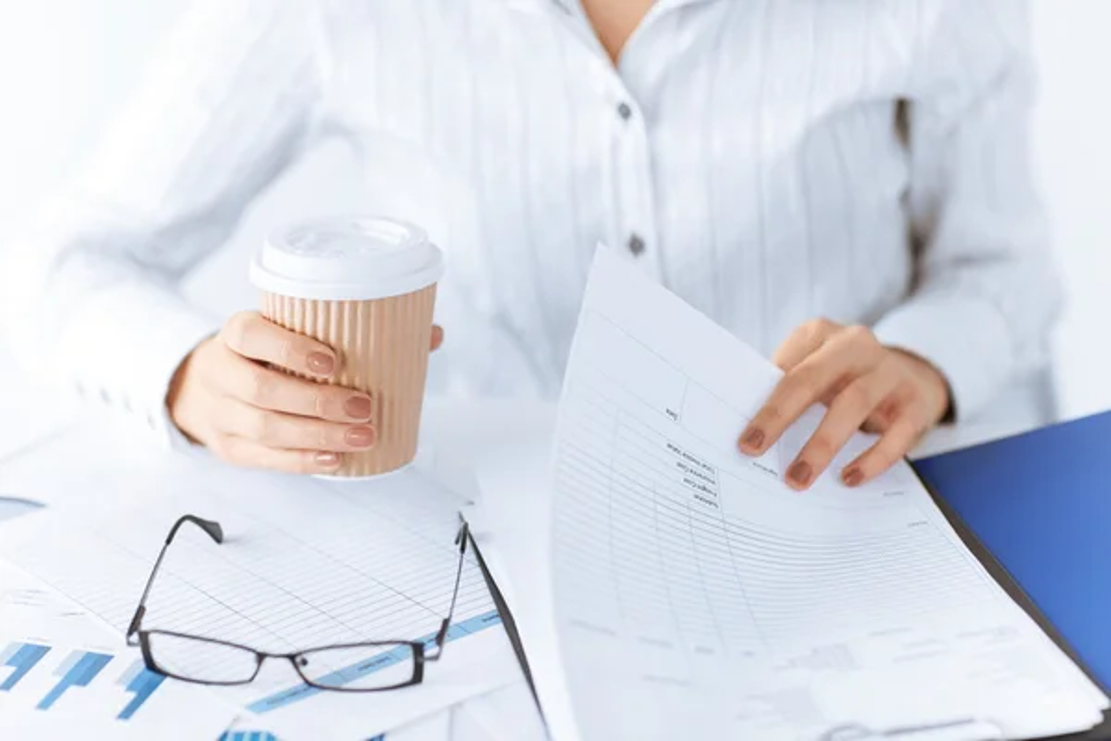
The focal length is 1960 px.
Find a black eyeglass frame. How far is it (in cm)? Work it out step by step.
Position in the image: (297, 656)
Opposite edges: (130, 623), (445, 630)
Span in the image = √((445 − 130)² + (630 − 623)²) = 315 px
Physical span ≈ 13.6 cm
Distance from the camera = focal length × physical span / span in the image = 1960 × 13.6 / 315 = 84.6 cm
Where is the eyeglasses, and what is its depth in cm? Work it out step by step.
Position in the image: (306, 664)
Opposite edges: (128, 638), (443, 649)
Span in the image = √((443 − 128)² + (649 − 638)²) = 315 px
Physical span ≈ 13.4 cm
Distance from the camera = focal length × physical span / span in the image = 1960 × 13.4 / 315 = 83.4 cm
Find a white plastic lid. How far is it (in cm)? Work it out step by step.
Position in the image: (347, 260)
Opposite edges: (250, 263), (443, 256)
Span in the image = √((443 − 250)² + (263 − 256)²) = 193 px
Physical span ≈ 9.0 cm
Distance from the camera = focal length × physical span / span in the image = 1960 × 9.0 / 193 = 91.4 cm
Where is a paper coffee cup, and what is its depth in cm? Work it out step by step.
Position in the image: (362, 315)
Opposite edges: (326, 219), (411, 460)
Span in the image = √((411 − 326)² + (460 − 219)²) = 256 px
Physical span ≈ 12.0 cm
Distance from the camera = focal length × physical span / span in the image = 1960 × 12.0 / 256 = 91.9 cm
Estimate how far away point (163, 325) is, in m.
1.066
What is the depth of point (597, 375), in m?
0.849
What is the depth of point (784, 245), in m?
1.215
